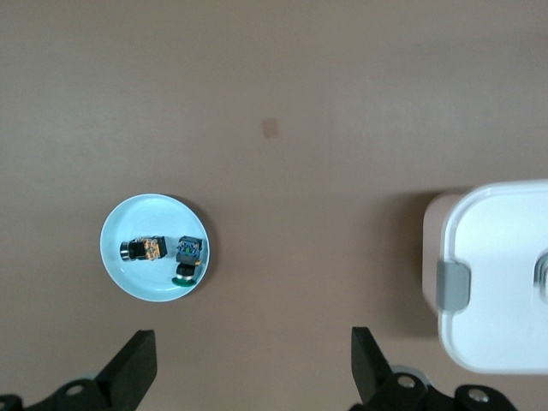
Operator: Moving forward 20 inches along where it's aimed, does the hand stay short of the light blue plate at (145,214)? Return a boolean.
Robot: false
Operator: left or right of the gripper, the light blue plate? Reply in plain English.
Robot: Hmm, left.
